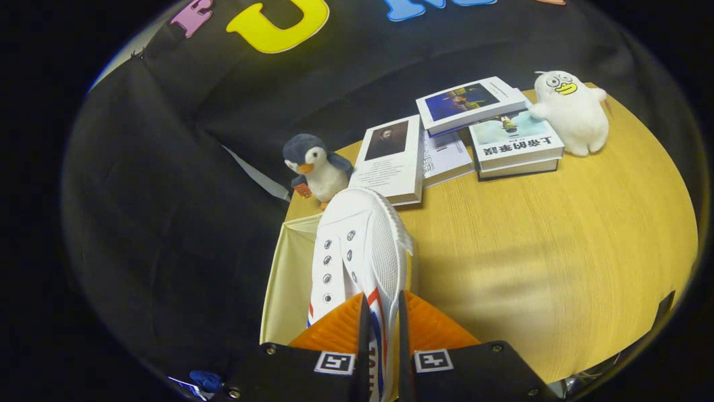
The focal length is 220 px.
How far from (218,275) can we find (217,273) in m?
0.01

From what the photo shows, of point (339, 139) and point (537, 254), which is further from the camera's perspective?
point (339, 139)

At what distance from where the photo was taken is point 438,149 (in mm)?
483

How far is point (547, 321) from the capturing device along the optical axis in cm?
18.4

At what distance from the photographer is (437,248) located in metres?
0.38

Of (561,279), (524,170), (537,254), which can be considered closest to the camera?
(561,279)

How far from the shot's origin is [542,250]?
0.834ft

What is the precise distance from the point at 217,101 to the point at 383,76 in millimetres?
703

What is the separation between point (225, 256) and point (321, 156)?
75.4 cm

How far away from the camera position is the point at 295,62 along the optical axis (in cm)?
60.2

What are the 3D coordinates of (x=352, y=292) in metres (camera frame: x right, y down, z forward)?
(-0.005, 0.074, 0.145)

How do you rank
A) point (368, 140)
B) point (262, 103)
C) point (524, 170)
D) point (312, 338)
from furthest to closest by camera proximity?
1. point (262, 103)
2. point (368, 140)
3. point (524, 170)
4. point (312, 338)

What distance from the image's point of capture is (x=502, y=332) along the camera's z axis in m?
0.23

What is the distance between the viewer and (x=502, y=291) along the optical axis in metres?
0.27

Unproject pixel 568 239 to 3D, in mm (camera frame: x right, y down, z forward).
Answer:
(335, 69, 229)

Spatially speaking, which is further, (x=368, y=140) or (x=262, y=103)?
(x=262, y=103)

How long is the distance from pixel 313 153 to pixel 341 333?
1.474 feet

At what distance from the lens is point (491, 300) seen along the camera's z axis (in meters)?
0.27

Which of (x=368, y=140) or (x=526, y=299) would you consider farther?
(x=368, y=140)

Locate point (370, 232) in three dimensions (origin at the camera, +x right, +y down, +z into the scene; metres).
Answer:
(0.009, 0.025, 0.153)

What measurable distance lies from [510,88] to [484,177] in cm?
28.2

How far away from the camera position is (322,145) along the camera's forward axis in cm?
51.0

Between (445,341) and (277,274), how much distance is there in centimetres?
32.1
